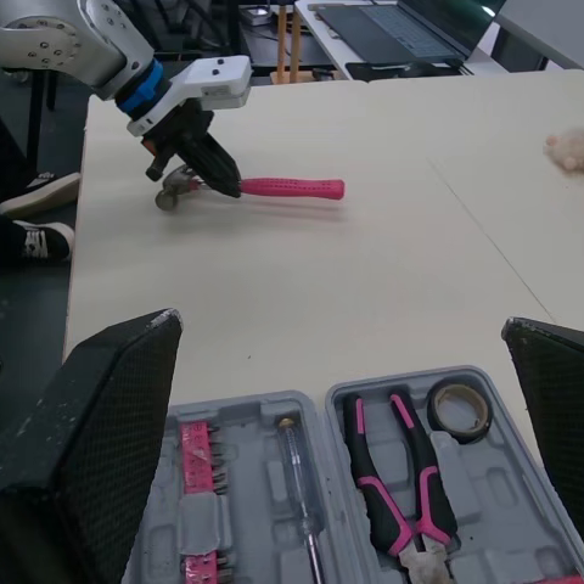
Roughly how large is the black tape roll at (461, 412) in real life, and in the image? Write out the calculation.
Real size ≈ 4.2 cm
Opposite edges: (429, 396), (489, 426)
Size in pixels = √((489 - 429)² + (426 - 396)²) = 67 px
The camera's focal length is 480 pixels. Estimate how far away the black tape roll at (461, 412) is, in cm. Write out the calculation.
Distance from the camera = focal length · real size / size in pixels = 480 · 4.2 / 67 = 30.1 cm
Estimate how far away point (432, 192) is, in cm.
52.1
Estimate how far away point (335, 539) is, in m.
0.253
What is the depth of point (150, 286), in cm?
40.0
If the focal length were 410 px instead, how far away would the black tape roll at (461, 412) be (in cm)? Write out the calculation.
Distance from the camera = focal length · real size / size in pixels = 410 · 4.2 / 67 = 25.7 cm
